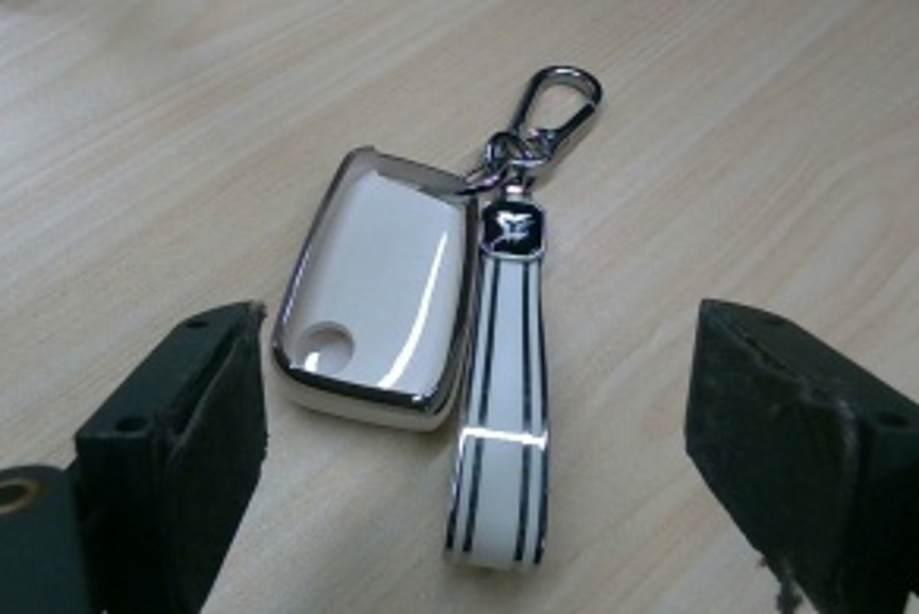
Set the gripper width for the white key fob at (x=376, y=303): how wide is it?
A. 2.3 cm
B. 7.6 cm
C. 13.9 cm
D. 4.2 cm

D

